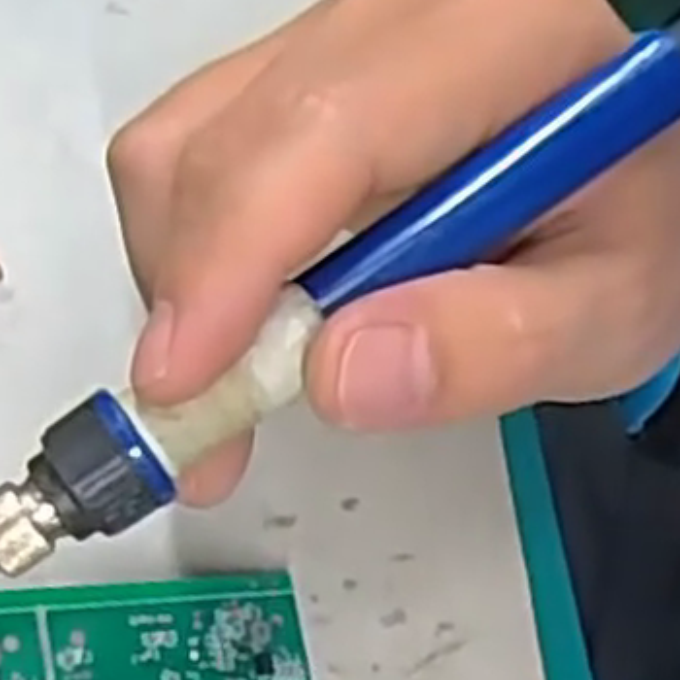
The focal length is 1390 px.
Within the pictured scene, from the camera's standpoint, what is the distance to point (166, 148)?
23.0 cm

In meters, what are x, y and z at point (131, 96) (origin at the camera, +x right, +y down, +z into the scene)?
(-0.048, -0.056, 0.320)

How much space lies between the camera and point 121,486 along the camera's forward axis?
7.88 inches

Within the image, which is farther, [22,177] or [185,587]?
[22,177]

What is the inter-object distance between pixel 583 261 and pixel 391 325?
0.127ft

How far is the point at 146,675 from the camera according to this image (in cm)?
25.4

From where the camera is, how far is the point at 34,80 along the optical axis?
0.318 meters

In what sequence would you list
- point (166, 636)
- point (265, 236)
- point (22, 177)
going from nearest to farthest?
point (265, 236)
point (166, 636)
point (22, 177)

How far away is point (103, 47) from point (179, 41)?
1.8 centimetres

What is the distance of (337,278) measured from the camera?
0.679 feet

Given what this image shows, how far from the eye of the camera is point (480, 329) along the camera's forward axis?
203 mm

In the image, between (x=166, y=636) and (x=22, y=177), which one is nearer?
(x=166, y=636)

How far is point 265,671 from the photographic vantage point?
0.271 m

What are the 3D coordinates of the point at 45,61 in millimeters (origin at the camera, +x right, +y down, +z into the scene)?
(-68, -64, 320)

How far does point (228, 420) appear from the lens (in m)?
0.205

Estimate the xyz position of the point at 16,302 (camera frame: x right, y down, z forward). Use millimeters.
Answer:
(-71, -9, 302)

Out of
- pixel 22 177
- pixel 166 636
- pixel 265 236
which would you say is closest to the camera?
pixel 265 236

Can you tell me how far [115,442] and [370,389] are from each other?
0.123 feet

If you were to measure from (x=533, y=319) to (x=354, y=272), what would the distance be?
0.087 feet

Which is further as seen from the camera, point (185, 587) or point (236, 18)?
point (236, 18)

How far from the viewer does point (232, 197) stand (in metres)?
0.199

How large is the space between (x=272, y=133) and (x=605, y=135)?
0.167 ft

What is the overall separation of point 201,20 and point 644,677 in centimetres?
25.9
